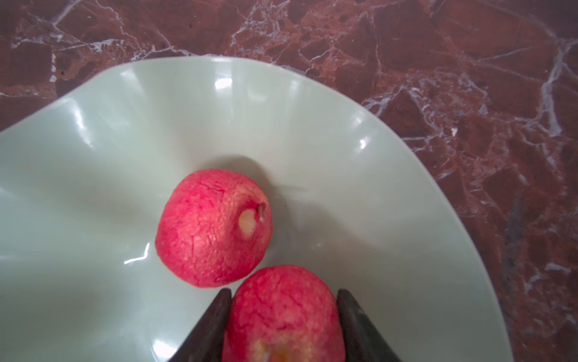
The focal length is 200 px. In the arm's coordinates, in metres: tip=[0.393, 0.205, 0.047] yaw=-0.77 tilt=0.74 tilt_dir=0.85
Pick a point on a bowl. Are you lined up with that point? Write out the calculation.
Bowl: at (125, 141)
Going straight down, the gripper lands at: (279, 298)
Gap right in the picture ≈ -0.077 m
Gap up in the picture ≈ 0.070 m
Picture right, in the arm's axes = (cos(yaw), sin(yaw)) = (cos(-0.77), sin(-0.77)) = (0.718, -0.696)
Picture up, in the arm's axes = (-sin(yaw), cos(yaw)) = (0.696, 0.718)
Move = gap right × picture right + gap up × picture up = -0.077 × (0.718, -0.696) + 0.070 × (0.696, 0.718) = (-0.007, 0.104) m
Target = tip + move = (0.393, 0.205) + (-0.007, 0.104) = (0.386, 0.309) m
Distance to move = √((-0.007)² + 0.104²) = 0.104 m
Lined up (within 0.02 m)? 0.104 ≥ 0.02, so no
